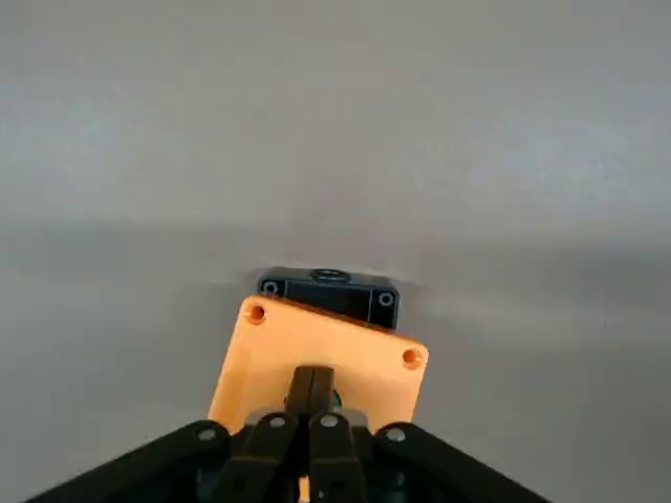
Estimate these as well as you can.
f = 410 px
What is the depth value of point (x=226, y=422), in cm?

16.2cm.

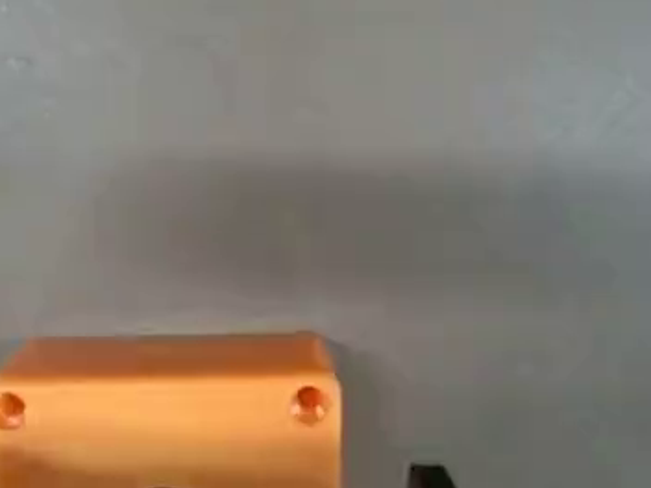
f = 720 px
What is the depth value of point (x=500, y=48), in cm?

17.7cm.

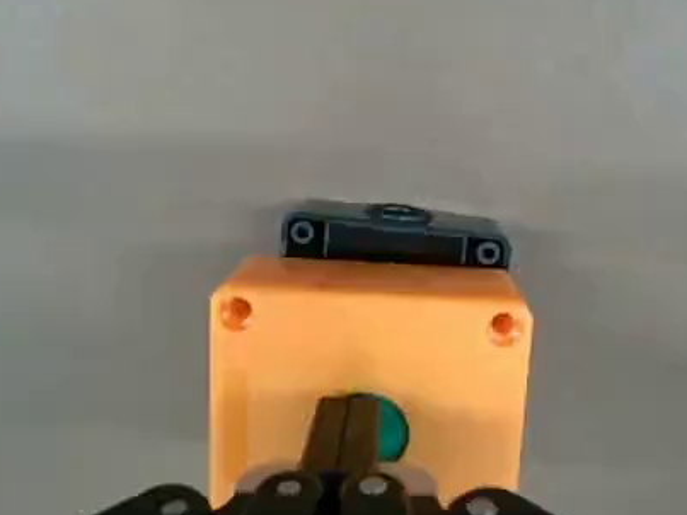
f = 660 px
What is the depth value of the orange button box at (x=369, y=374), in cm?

16.1cm.

